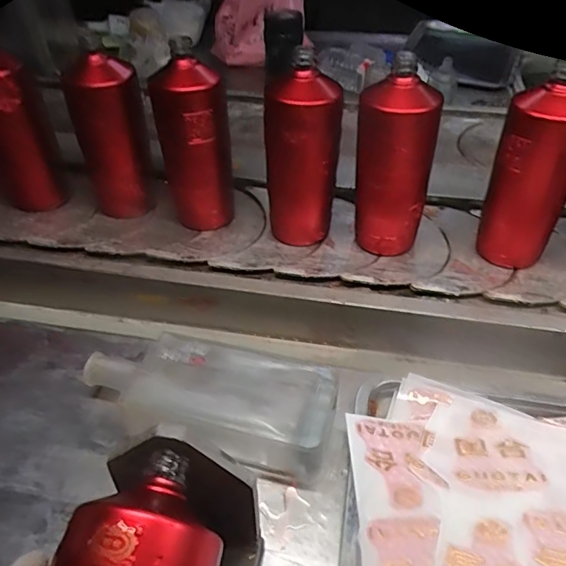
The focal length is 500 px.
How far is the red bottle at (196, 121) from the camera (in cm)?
63.3
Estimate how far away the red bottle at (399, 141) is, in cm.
56.5
